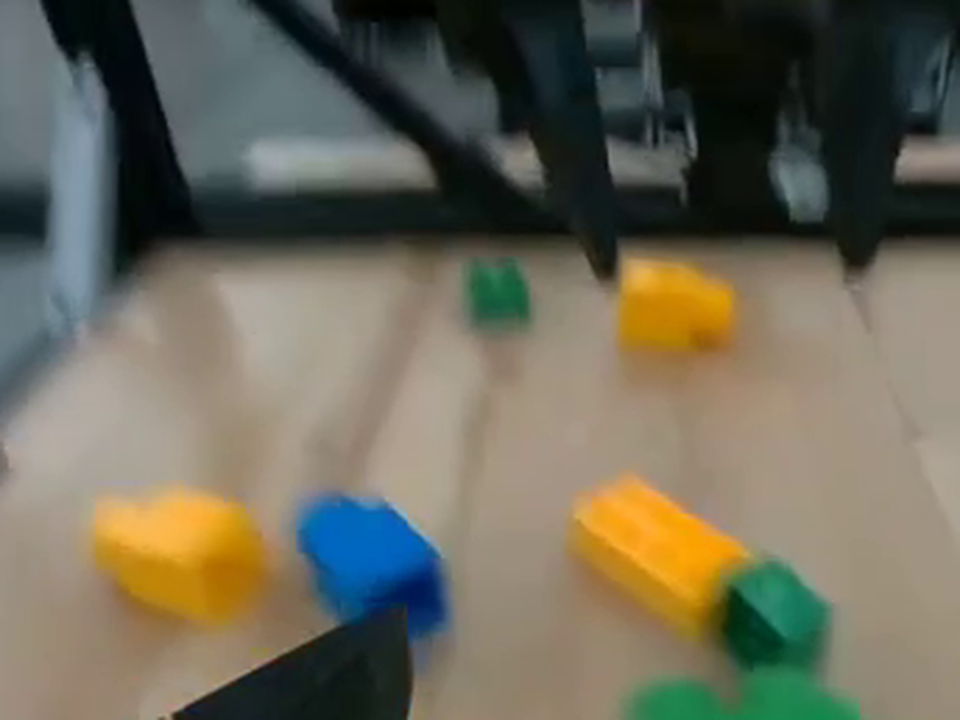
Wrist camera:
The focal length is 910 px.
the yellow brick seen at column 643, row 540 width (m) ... 0.035
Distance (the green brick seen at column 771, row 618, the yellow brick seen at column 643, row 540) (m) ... 0.061
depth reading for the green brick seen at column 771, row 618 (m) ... 0.272
